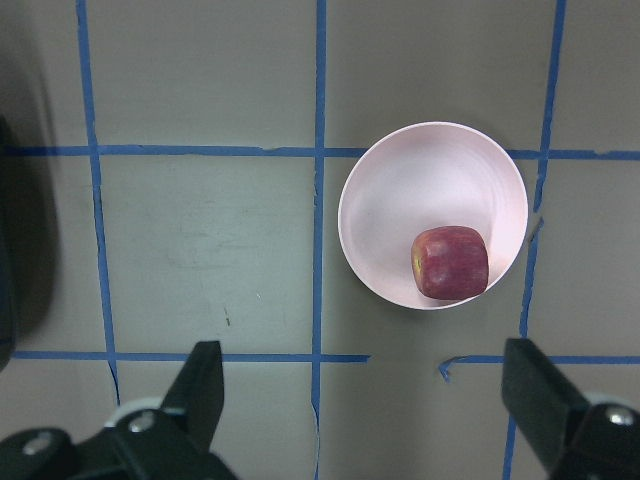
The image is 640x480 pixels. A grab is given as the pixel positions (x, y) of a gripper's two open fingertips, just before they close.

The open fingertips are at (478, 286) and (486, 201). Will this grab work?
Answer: No

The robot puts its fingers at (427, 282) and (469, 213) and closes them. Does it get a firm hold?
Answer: No

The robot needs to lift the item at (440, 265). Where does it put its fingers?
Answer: [[405, 264], [491, 259]]

